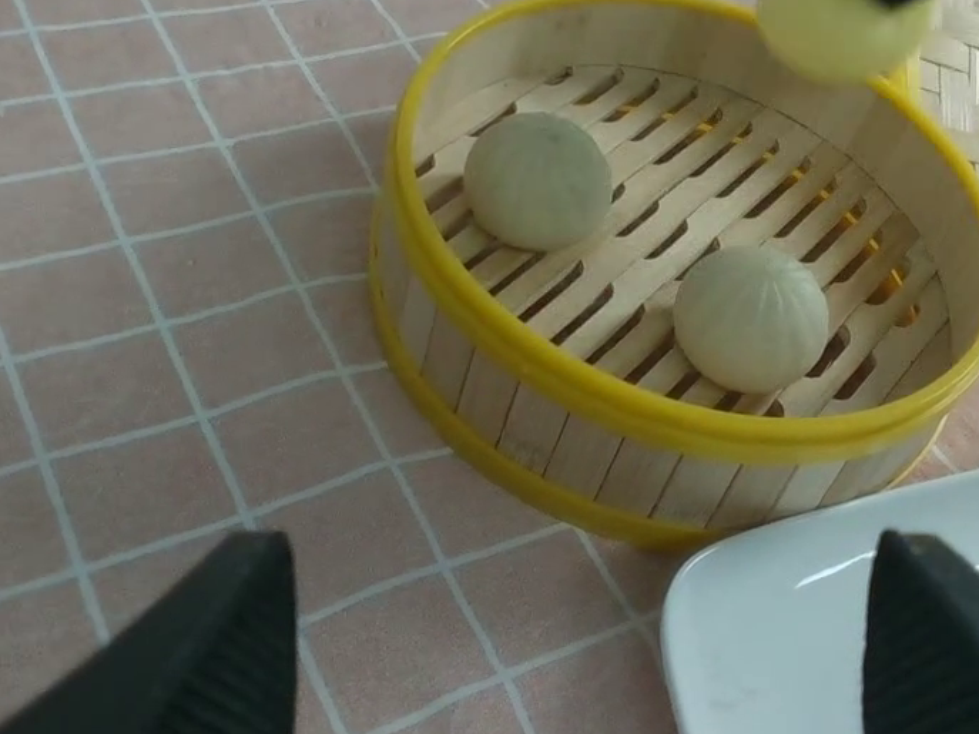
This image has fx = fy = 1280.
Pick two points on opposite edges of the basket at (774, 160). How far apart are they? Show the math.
True size ~ 19.6 cm
Opposite edges: (391, 135), (948, 410)
Size in pixels = sqrt((948 - 391)**2 + (410 - 135)**2) = 621 px
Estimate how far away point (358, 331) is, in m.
0.441
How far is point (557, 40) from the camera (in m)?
0.513
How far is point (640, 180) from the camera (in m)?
0.492
